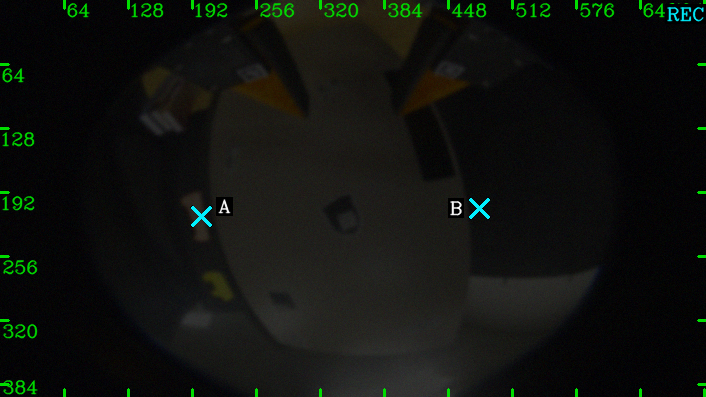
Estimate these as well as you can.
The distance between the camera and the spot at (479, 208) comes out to 839 mm.
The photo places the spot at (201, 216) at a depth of 686 mm.
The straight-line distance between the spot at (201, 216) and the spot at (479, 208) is 1504 mm.
